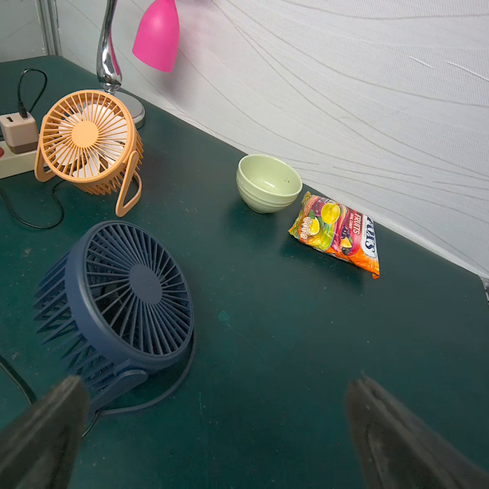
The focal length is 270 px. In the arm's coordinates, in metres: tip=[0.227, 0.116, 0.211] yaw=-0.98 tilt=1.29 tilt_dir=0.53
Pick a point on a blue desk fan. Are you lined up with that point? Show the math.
Blue desk fan: at (114, 301)
Going straight down, the gripper lands: below the image
Gap right in the image ≈ -0.060 m
Gap up in the image ≈ 0.087 m
Image right, in the arm's axes = (cos(yaw), sin(yaw)) = (cos(-0.98), sin(-0.98)) = (0.557, -0.830)
Image up, in the arm's axes = (-sin(yaw), cos(yaw)) = (0.830, 0.557)
Move = gap right * image right + gap up * image up = -0.060 * (0.557, -0.830) + 0.087 * (0.830, 0.557) = (0.039, 0.098) m
Goal = tip + move = (0.227, 0.116) + (0.039, 0.098) = (0.266, 0.214) m
Length of the move = sqrt(0.039^2 + 0.098^2) = 0.105 m
Lined up (within 0.02 m)? 0.105 >= 0.02, so no
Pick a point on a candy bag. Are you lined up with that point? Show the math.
Candy bag: at (331, 228)
Going straight down, the gripper lands: below the image
Gap right in the image ≈ 0.235 m
Gap up in the image ≈ 0.316 m
Image right, in the arm's axes = (cos(yaw), sin(yaw)) = (cos(-0.98), sin(-0.98)) = (0.557, -0.830)
Image up, in the arm's axes = (-sin(yaw), cos(yaw)) = (0.830, 0.557)
Move = gap right * image right + gap up * image up = 0.235 * (0.557, -0.830) + 0.316 * (0.830, 0.557) = (0.393, -0.019) m
Goal = tip + move = (0.227, 0.116) + (0.393, -0.019) = (0.620, 0.097) m
Length of the move = sqrt(0.393^2 + (-0.019)^2) = 0.393 m
Lined up (within 0.02 m)? 0.393 >= 0.02, so no
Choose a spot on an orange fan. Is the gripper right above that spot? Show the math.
Orange fan: at (90, 148)
Going straight down, the gripper lands: below the image
Gap right in the image ≈ -0.154 m
Gap up in the image ≈ 0.321 m
Image right, in the arm's axes = (cos(yaw), sin(yaw)) = (cos(-0.98), sin(-0.98)) = (0.557, -0.830)
Image up, in the arm's axes = (-sin(yaw), cos(yaw)) = (0.830, 0.557)
Move = gap right * image right + gap up * image up = -0.154 * (0.557, -0.830) + 0.321 * (0.830, 0.557) = (0.181, 0.307) m
Goal = tip + move = (0.227, 0.116) + (0.181, 0.307) = (0.408, 0.423) m
Length of the move = sqrt(0.181^2 + 0.307^2) = 0.356 m
Lined up (within 0.02 m)? 0.356 >= 0.02, so no
